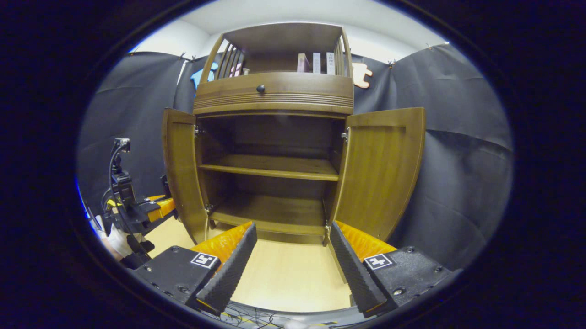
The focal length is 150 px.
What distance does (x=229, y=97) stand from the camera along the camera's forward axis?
1.291 feet

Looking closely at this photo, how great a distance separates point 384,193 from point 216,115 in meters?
0.536

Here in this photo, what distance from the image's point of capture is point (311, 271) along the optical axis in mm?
430

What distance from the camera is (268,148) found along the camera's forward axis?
2.625ft

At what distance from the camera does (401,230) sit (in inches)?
27.73

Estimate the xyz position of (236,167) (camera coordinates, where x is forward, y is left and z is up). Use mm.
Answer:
(512, 211, 4)

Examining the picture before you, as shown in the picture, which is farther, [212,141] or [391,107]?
[391,107]

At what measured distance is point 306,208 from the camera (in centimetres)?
76.3

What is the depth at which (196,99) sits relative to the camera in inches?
14.89

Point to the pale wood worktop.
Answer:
[284, 279]

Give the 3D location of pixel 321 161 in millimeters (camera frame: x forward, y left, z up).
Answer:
(703, -136, 38)

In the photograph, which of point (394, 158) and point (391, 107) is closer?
point (394, 158)

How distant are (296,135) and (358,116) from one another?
477 millimetres

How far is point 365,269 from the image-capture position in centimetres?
6.2

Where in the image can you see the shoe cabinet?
[274, 137]

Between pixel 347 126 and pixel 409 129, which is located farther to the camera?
pixel 347 126

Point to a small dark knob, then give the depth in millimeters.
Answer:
[260, 88], 368 millimeters

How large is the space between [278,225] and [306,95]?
58.9 centimetres

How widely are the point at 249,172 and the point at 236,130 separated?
17.10 inches

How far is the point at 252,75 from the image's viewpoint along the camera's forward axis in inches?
14.74
